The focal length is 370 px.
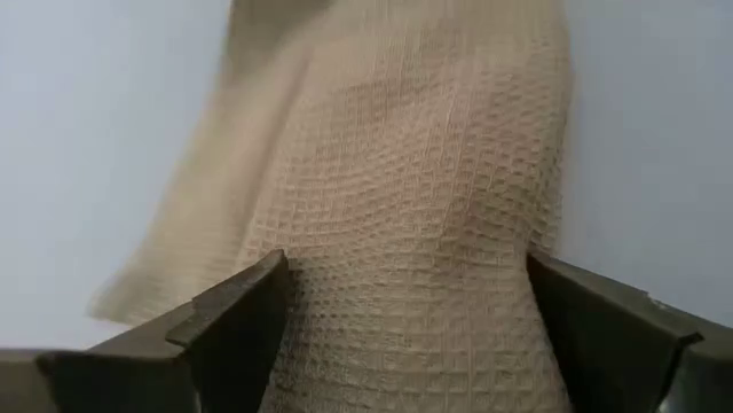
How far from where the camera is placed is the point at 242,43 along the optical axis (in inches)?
7.02

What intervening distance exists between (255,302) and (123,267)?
9.9 cm

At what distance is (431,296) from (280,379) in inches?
1.93

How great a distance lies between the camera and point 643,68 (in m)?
0.127

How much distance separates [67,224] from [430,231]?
169 millimetres

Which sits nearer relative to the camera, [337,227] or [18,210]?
[337,227]

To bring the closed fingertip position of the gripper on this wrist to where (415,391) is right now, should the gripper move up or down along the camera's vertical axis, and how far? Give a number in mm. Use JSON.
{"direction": "down", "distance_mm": 26}

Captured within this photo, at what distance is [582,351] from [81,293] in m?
0.175

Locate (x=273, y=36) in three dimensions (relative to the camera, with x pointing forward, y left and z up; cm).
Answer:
(17.6, 4.6, 8.3)

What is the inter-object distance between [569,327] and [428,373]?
3.5cm

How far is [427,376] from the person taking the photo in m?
0.092

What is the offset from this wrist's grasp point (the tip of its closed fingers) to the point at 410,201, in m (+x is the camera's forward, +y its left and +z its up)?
(0.001, -0.002, 0.022)

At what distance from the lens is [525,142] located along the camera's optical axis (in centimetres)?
11.4

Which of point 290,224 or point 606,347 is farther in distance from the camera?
point 290,224

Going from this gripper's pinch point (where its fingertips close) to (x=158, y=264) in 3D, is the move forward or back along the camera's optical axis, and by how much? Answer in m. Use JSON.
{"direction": "forward", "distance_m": 0.034}

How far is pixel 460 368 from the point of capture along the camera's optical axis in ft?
0.300

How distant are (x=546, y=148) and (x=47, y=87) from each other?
0.293 metres

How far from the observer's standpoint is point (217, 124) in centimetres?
16.8

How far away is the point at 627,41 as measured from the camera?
0.438 ft

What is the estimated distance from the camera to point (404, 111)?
12.8cm

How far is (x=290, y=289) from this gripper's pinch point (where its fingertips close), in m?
0.035

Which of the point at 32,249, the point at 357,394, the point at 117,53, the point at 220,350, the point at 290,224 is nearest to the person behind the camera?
the point at 220,350

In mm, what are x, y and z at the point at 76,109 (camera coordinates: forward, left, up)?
(213, 171, 59)

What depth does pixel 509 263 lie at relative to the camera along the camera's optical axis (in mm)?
104

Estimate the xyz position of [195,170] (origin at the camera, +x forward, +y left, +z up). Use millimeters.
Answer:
(160, 75, 17)

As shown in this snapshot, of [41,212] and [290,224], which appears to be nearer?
[290,224]

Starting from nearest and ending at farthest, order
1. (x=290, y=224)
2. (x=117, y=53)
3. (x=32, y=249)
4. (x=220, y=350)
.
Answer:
(x=220, y=350) < (x=290, y=224) < (x=32, y=249) < (x=117, y=53)
